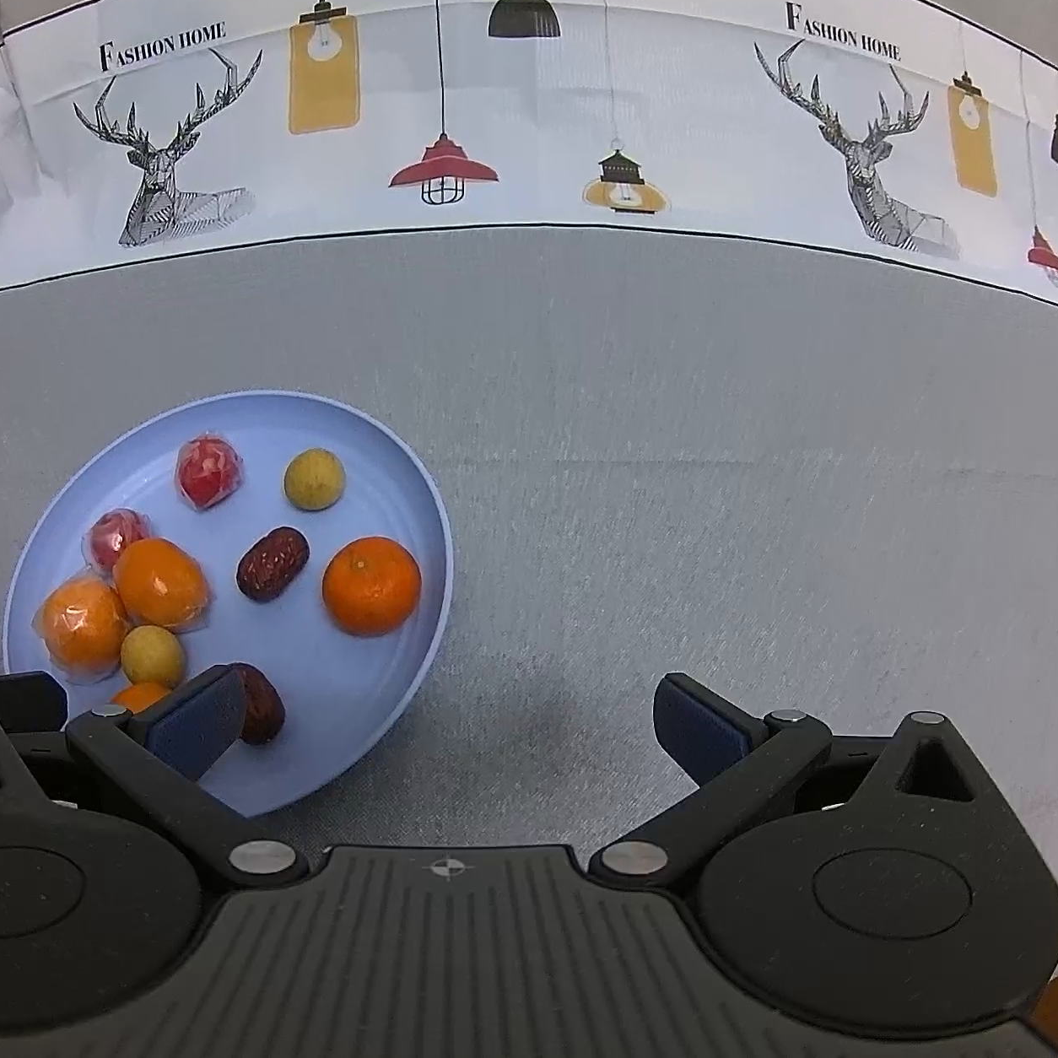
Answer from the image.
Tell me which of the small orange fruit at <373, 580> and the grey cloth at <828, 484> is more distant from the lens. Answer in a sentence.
Of the small orange fruit at <373, 580> and the grey cloth at <828, 484>, the more remote from the camera is the grey cloth.
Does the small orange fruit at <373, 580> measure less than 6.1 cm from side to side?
yep
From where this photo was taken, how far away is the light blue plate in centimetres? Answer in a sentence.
The camera is separated from the light blue plate by 22.8 cm.
